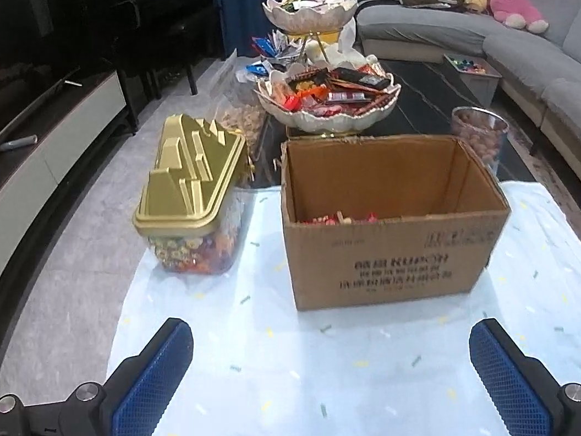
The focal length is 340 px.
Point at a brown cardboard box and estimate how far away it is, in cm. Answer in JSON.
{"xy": [455, 217], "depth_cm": 30.9}
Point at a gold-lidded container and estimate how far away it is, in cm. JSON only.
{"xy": [190, 214], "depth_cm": 38.3}
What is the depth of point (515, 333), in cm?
37.2
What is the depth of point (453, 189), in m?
0.45
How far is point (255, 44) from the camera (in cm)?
91.3
